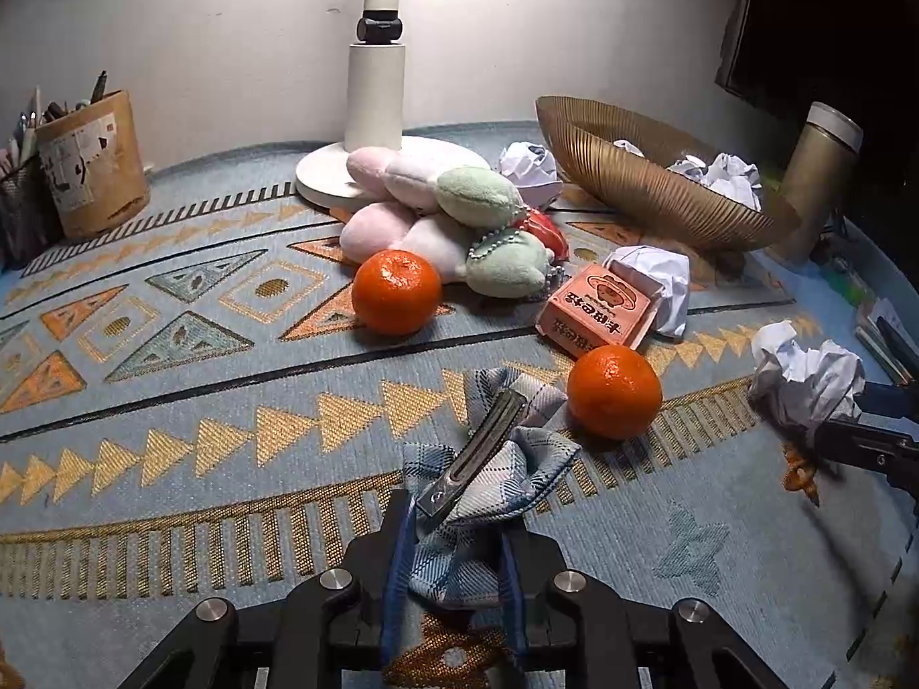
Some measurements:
Across, is the small stuffed toy at (508, 262) bigger than 0.09 metres?
=> no
Which one's nearer, the small stuffed toy at (508, 262) or the plaid cloth at (534, 458)? Tell me briefly.
=> The plaid cloth, I think.
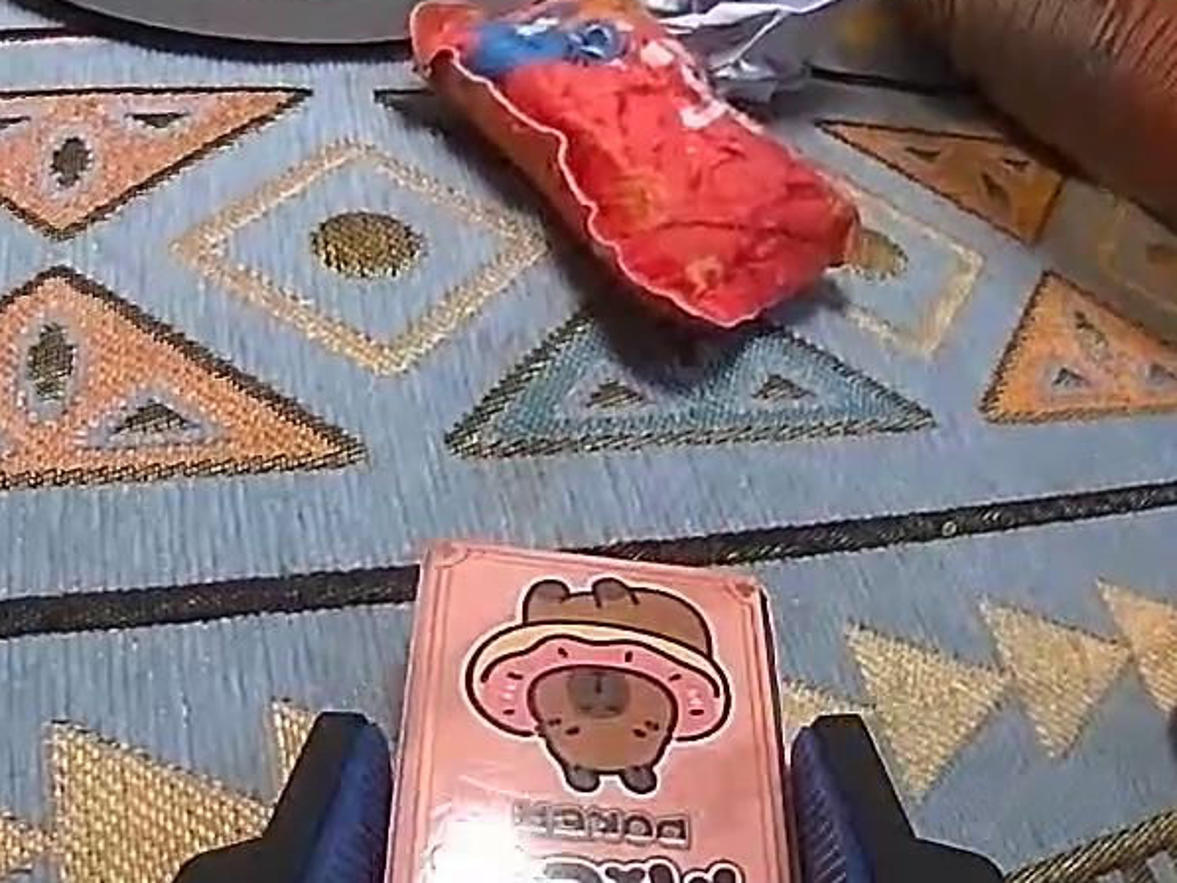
Across, is the cartoon bear at (598, 671) bigger than 0.01 metres?
=> yes
Which one's nearer, the cartoon bear at (598, 671) or the red snack bag at (610, 119)? Tell me briefly.
=> The cartoon bear, I think.
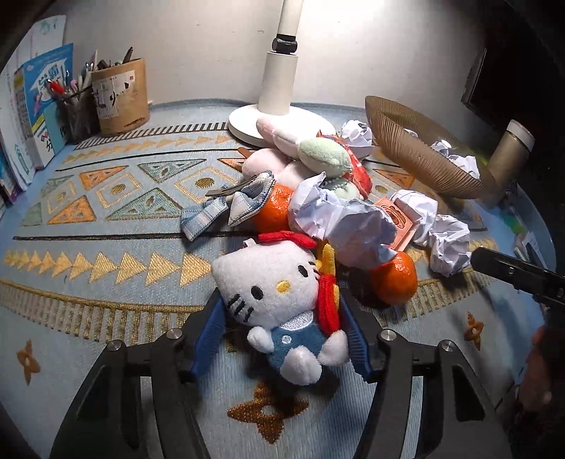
Across, is the white cat plush at (271, 286) bigger than 0.1 metres?
=> no
Which one's nearer, the white cat plush at (271, 286) or the white lamp at (275, 97)? Tell me briefly.
=> The white cat plush, I think.
